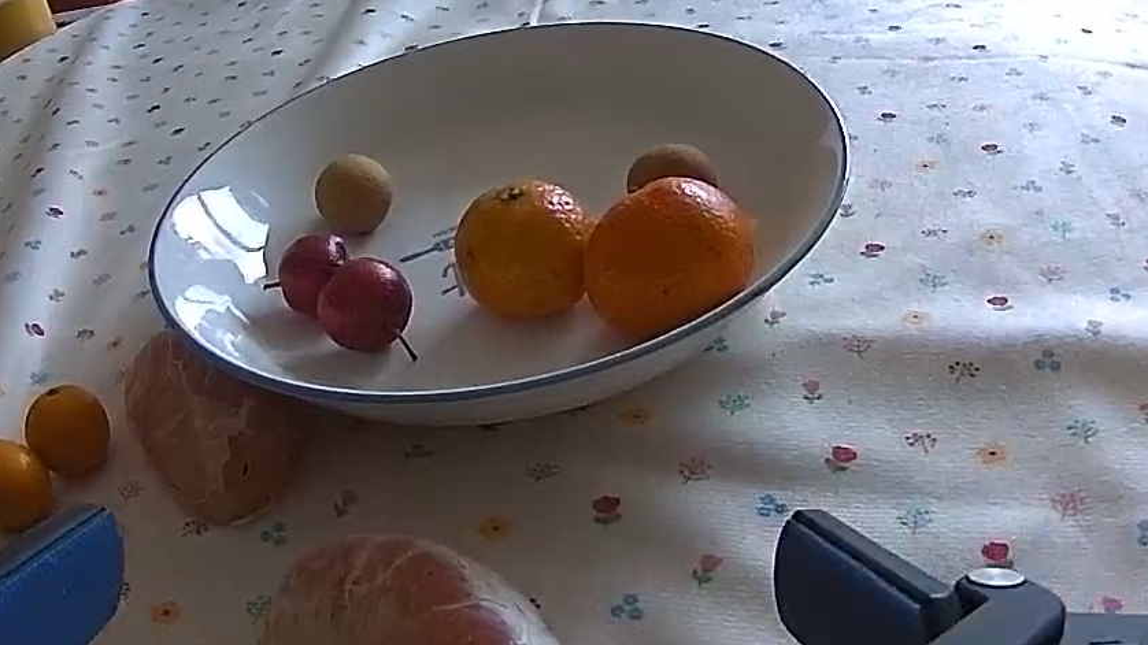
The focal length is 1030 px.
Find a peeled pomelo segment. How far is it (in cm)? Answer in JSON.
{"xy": [395, 634], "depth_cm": 19.2}
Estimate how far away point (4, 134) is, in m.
0.541
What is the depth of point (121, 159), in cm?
46.7
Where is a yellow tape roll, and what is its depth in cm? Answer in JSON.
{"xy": [6, 17], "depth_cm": 64.9}
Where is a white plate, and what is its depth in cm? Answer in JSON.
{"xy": [532, 103], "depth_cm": 37.1}
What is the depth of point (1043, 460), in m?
0.207
